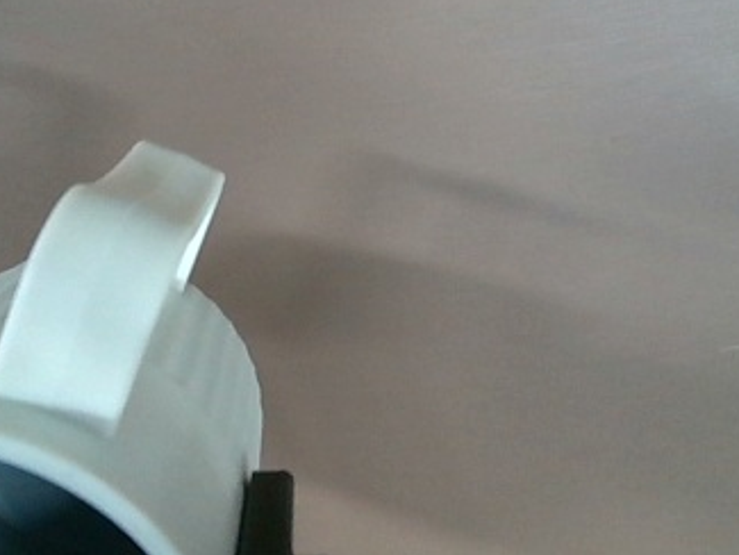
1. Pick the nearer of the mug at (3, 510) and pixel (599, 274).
the mug at (3, 510)
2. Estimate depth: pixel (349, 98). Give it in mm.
248 millimeters
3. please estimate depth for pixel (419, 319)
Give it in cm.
27.1 centimeters
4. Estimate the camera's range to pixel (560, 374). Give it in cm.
27.5 centimeters
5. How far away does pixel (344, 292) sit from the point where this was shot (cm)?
26.8 centimeters
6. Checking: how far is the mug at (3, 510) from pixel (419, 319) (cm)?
12.8 centimeters
